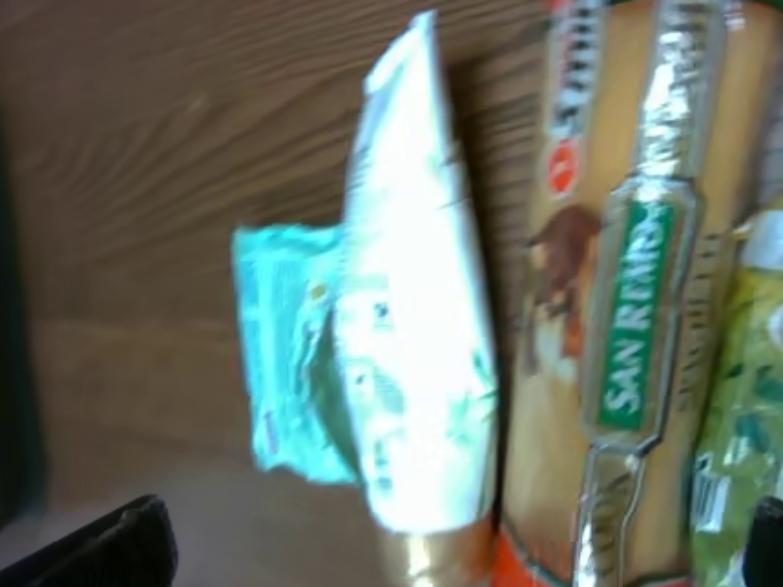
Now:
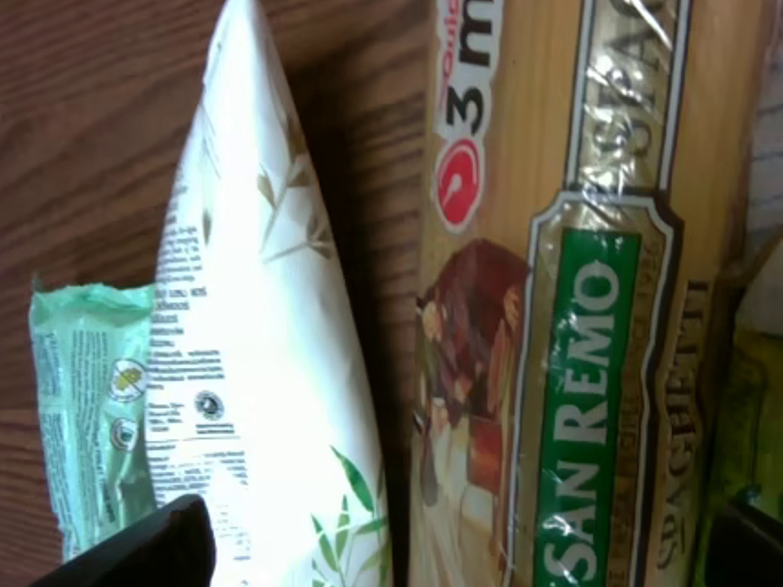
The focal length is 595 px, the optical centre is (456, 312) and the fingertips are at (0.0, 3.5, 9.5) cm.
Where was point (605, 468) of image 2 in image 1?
[647, 344]
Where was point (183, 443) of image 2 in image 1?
[360, 337]
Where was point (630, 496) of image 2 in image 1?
[660, 362]
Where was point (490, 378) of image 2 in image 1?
[576, 290]
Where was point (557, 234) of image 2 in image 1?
[623, 203]
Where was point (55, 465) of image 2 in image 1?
[252, 356]
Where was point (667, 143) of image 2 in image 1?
[698, 149]
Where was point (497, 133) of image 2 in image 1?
[589, 137]
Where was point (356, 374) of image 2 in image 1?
[482, 293]
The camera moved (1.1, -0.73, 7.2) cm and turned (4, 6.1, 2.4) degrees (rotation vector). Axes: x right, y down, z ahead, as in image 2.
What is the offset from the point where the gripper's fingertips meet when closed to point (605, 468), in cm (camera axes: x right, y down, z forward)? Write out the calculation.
Match in image 1: (647, 344)
Lens distortion: small
Corrected for the turn = (647, 344) rotated by (-4, -6.1, -2.4) degrees = (582, 378)
Disparity in y = 378 - 468 = -90 px
Pixels from centre = 378 - 312 = 66 px
Depth = (focal length * move down - pixels from centre * move ahead) / disparity = (595 * (-0.73) - 66 * 7.2) / (-90) = (-434.35 - 475.2) / (-90) = -909.55 / (-90) = 10.1 cm
Right of the camera = (x - centre x) * depth / focal length = (605 - 456) * 10.1 / 595 = 2.5 cm
Down from the camera = (y - centre y) * depth / focal length = (468 - 312) * 10.1 / 595 = 2.6 cm
From the fingertips = (right, down, depth) - fingertips = (2.5, 2.6, 10.1) - (0.0, 3.5, 9.5) = (2.5, -0.9, 0.6) cm
If I closed now, would that point be between the fingertips? maybe
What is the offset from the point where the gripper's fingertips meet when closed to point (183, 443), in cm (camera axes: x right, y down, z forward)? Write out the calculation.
Match in image 1: (360, 337)
Lens distortion: small
Corrected for the turn = (360, 337) rotated by (-4, -6.1, -2.4) degrees = (295, 385)
Disparity in x = 295 - 183 = 112 px
Pixels from centre = 295 - 456 = -161 px
Depth = (focal length * move right - pixels from centre * move ahead) / disparity = (595 * 1.1 - (-161) * 7.2) / 112 = (654.5 - (-1159.2)) / 112 = 1813.7 / 112 = 16.2 cm
Right of the camera = (x - centre x) * depth / focal length = (183 - 456) * 16.2 / 595 = -7.4 cm
Down from the camera = (y - centre y) * depth / focal length = (443 - 312) * 16.2 / 595 = 3.6 cm
From the fingertips = (right, down, depth) - fingertips = (-7.4, 3.6, 16.2) - (0.0, 3.5, 9.5) = (-7.4, 0.1, 6.7) cm
If I closed now, would that point be between the fingertips? no
